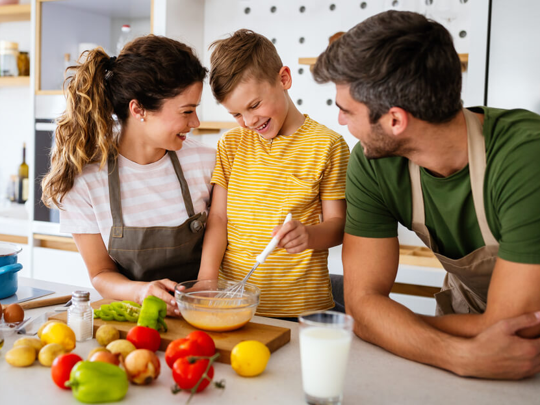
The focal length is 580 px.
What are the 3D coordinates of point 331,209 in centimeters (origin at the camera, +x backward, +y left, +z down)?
(-168, -18, 2)

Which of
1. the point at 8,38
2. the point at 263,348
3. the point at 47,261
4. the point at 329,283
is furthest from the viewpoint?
the point at 8,38

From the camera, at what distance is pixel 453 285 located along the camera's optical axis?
1583 mm

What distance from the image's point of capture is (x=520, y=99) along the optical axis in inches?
87.5

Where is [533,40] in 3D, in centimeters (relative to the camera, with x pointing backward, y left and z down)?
(-219, -99, -61)

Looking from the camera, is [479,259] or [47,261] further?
[47,261]

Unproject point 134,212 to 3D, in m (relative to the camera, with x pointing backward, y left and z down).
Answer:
(-1.71, 0.40, 0.03)

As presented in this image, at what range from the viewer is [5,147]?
13.7 ft

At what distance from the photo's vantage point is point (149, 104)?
1694mm

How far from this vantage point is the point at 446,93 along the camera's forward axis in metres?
1.23

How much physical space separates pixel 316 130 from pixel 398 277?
3.60 ft

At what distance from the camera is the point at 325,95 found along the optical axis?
3.20 meters

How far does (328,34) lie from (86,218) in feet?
6.53

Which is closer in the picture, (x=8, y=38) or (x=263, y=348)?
(x=263, y=348)

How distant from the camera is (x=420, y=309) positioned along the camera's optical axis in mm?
2580

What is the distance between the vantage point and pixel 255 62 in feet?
5.32

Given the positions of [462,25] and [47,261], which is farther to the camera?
[47,261]

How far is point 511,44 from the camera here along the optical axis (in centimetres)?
224

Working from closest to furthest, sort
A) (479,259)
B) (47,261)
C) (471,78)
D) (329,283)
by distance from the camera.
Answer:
(479,259), (329,283), (471,78), (47,261)

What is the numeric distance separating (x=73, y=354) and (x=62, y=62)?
2.94 m

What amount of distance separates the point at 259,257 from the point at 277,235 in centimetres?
8

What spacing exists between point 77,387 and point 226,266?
871 millimetres

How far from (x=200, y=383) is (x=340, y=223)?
31.2 inches
